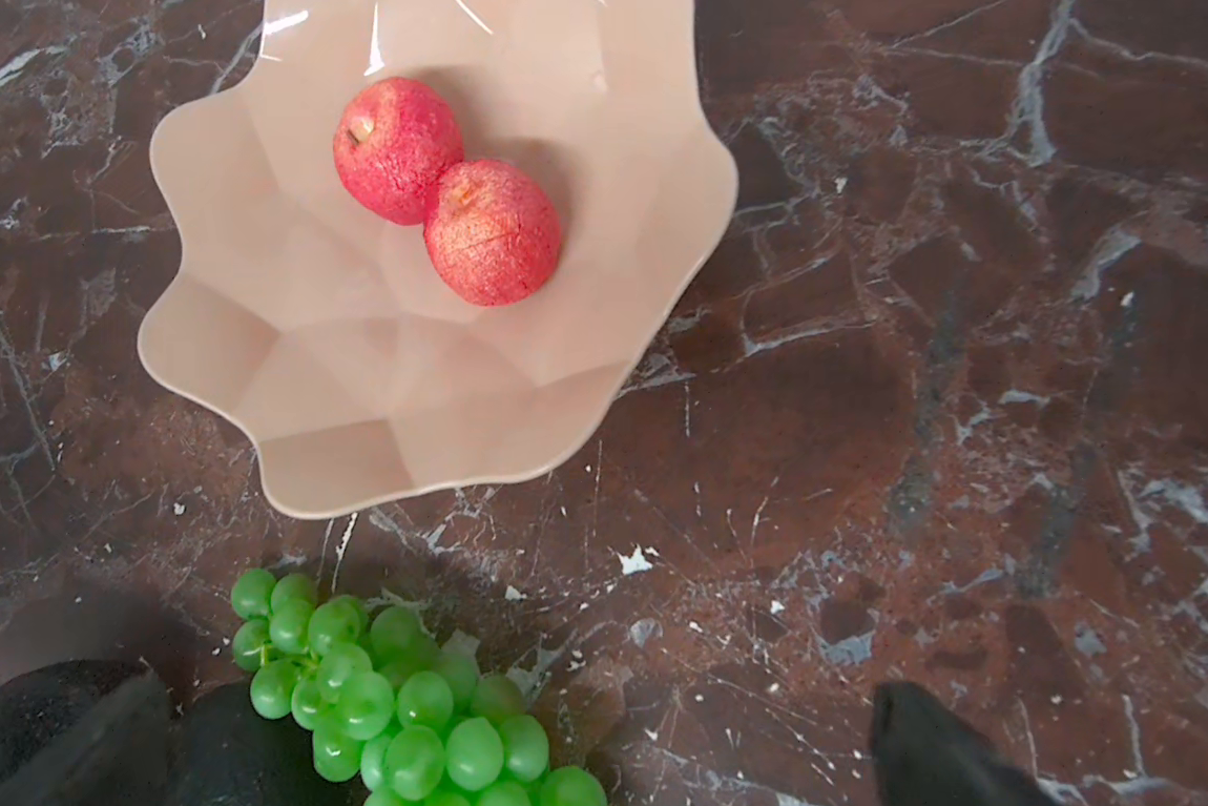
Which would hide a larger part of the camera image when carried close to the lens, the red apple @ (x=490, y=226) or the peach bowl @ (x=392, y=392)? The peach bowl.
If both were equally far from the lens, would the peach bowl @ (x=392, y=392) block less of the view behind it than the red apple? No.
